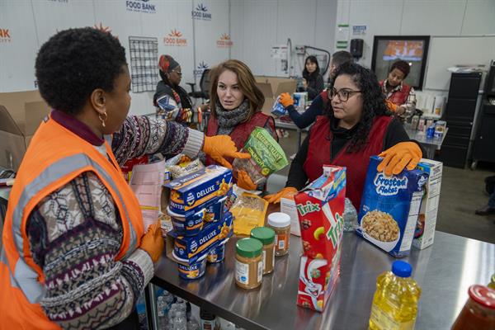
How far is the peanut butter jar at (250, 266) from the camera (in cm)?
99.7
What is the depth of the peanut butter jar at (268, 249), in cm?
107.7
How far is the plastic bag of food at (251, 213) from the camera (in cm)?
140.5
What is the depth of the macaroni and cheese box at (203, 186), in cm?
96.7
